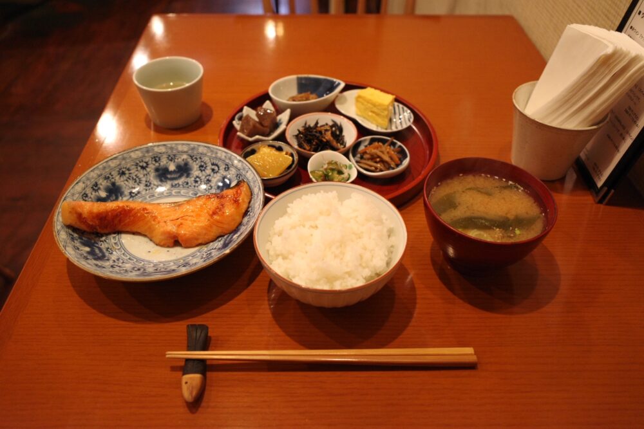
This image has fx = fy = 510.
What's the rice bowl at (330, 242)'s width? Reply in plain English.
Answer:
11.7 cm wide.
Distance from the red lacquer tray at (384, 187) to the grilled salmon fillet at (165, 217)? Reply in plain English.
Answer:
21.9 cm
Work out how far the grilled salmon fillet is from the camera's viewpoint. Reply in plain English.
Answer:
46.1 cm from the camera.
